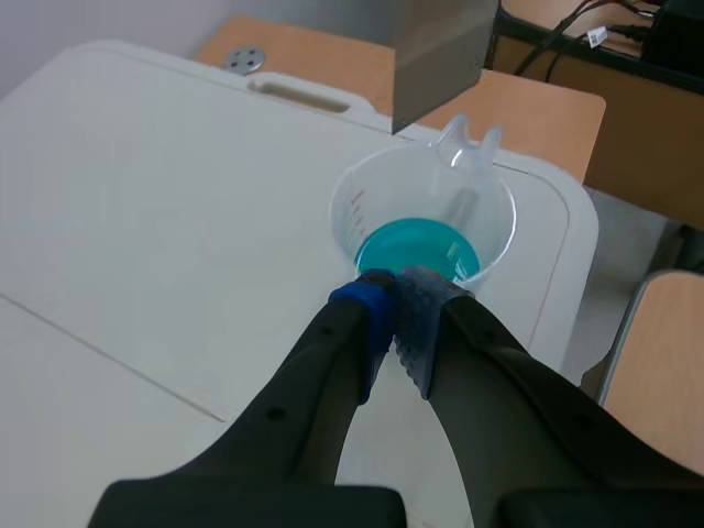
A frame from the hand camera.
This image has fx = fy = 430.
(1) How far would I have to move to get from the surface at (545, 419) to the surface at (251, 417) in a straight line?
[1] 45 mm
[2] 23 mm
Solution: 1
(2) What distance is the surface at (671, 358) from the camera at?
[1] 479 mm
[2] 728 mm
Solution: 1
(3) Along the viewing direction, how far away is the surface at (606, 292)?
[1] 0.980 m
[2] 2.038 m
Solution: 1
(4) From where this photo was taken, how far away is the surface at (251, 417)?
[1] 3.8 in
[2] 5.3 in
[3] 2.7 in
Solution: 3
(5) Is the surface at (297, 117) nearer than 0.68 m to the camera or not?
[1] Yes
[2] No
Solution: 1
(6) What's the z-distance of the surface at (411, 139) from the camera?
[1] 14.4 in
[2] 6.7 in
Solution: 1
